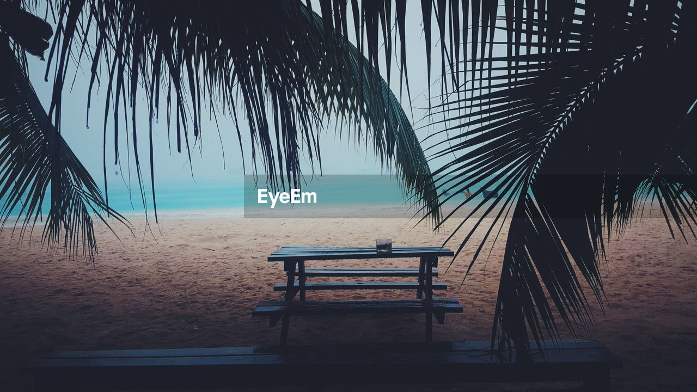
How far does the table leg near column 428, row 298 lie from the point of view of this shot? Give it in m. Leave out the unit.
3.897
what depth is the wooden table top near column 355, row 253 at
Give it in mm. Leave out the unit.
3962
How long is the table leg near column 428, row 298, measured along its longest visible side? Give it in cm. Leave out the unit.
74.4
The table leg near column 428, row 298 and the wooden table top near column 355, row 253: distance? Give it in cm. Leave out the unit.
74.1
